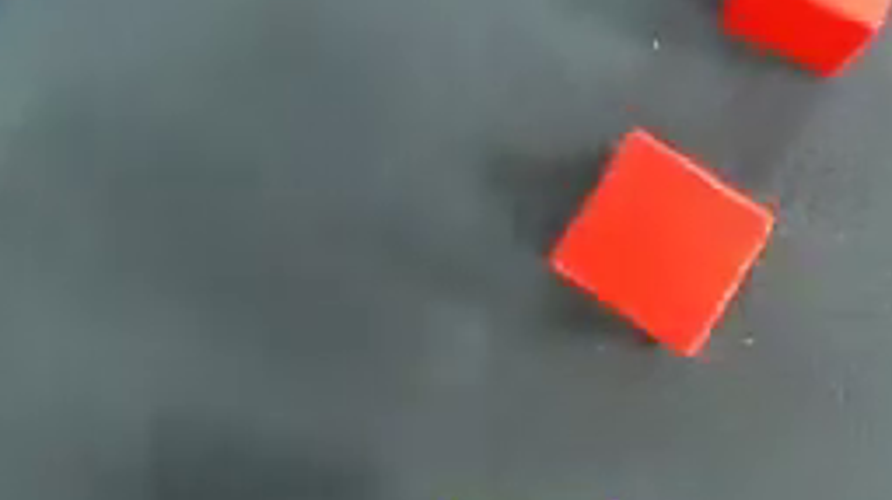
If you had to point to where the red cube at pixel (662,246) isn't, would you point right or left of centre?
Left

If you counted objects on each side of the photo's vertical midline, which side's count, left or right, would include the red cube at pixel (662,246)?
Right

